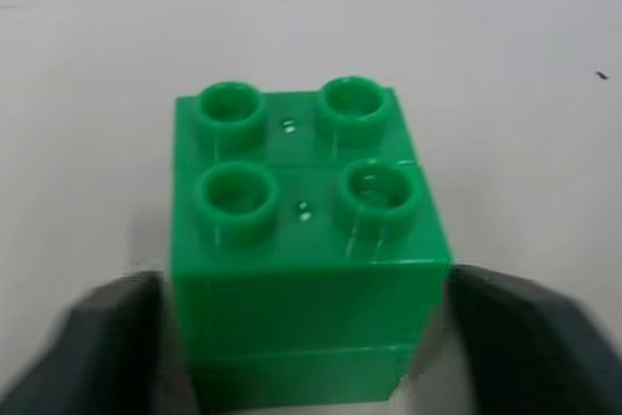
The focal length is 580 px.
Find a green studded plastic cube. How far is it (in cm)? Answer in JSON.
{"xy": [309, 261], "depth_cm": 7.3}
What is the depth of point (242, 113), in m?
0.09
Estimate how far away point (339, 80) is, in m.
0.09
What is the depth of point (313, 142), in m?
0.09
